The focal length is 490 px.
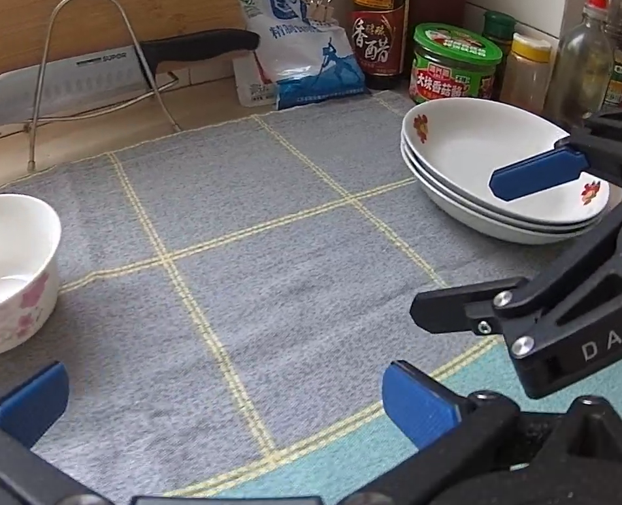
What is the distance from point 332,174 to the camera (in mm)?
404

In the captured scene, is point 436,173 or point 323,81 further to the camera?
point 323,81

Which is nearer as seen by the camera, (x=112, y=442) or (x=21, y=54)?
(x=112, y=442)

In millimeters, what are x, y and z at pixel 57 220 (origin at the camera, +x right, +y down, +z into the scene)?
(-141, -18, 247)

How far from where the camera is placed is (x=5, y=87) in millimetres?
343

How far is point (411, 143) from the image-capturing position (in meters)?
0.35

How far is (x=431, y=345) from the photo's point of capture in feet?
0.90

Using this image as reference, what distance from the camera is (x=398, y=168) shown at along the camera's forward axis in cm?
42.2

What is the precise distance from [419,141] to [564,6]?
0.30 meters

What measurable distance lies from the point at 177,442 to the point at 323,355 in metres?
0.09

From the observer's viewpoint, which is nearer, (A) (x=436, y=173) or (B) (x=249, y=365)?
(B) (x=249, y=365)

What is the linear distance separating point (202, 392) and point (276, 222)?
5.83 inches

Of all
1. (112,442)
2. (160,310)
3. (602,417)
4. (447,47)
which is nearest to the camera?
(602,417)

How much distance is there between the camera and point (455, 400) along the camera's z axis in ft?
0.36

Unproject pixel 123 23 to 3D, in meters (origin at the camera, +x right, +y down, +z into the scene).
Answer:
(-0.167, -0.215, 0.393)

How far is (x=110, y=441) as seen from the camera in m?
0.21

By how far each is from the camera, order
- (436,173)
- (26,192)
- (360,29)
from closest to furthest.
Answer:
(436,173), (26,192), (360,29)

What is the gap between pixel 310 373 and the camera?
0.25 metres

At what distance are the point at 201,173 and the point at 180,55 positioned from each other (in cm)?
13.2

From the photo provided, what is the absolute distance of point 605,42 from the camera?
1.367 ft

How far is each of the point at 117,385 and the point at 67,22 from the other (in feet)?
1.08

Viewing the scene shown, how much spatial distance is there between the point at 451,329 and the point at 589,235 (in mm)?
65

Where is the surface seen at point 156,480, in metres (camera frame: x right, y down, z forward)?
(-0.067, 0.104, 0.196)
